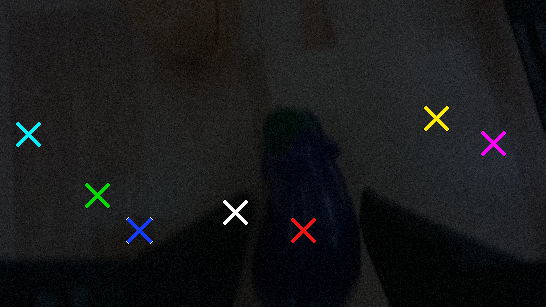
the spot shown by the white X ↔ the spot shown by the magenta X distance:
121 mm
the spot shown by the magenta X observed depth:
125 mm
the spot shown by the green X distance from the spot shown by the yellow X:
142 mm
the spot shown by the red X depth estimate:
84 mm
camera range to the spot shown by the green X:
101 mm
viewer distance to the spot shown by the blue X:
101 mm
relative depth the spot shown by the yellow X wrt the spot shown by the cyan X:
22 mm
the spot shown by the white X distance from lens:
87 mm
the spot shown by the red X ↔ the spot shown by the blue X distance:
61 mm
